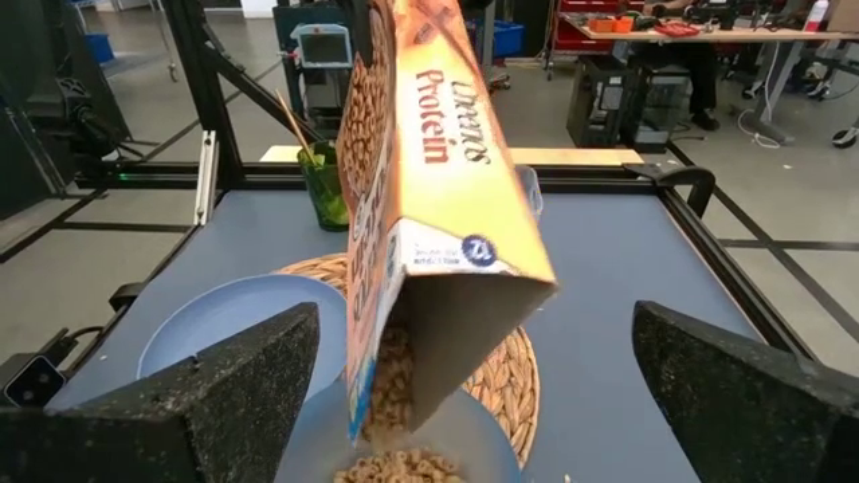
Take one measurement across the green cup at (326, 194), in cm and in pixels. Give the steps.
Physical span ≈ 13.0 cm
Opposite edges: (314, 144), (335, 231)
Span in the image = sqrt((335 - 314)^2 + (231 - 144)^2) = 89 px
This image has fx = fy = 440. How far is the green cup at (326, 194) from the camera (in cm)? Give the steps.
Depth = focal length * physical span / span in the image = 440 * 13.0 / 89 = 64.3 cm
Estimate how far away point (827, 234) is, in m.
2.034
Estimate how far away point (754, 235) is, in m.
2.034
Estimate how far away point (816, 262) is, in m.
1.858
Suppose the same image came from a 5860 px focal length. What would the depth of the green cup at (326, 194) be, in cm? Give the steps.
Depth = focal length * physical span / span in the image = 5860 * 13.0 / 89 = 856.0 cm
